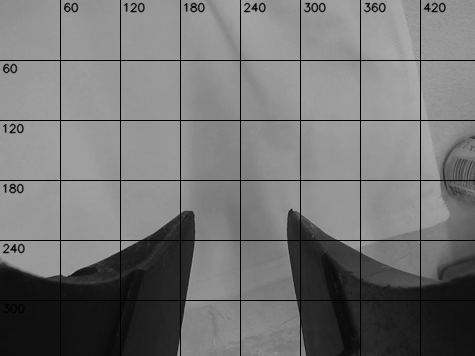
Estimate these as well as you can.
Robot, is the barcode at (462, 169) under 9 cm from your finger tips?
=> no
